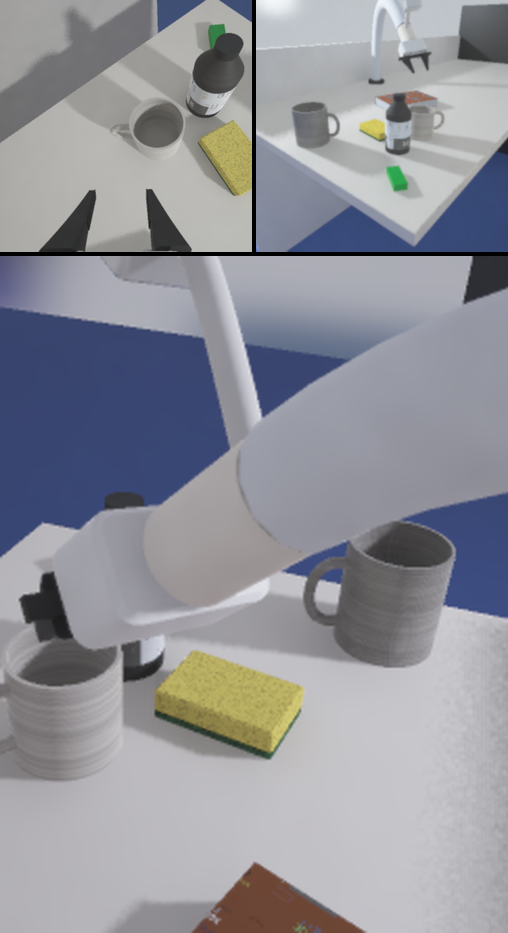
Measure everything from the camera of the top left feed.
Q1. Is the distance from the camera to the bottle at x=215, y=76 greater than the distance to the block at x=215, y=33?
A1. no

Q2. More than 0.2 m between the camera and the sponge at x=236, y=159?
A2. yes

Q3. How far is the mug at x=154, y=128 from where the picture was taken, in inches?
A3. about 13.6 in

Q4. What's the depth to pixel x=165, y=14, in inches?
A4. about 58.8 in

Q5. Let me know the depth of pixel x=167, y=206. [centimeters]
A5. about 30.2 cm

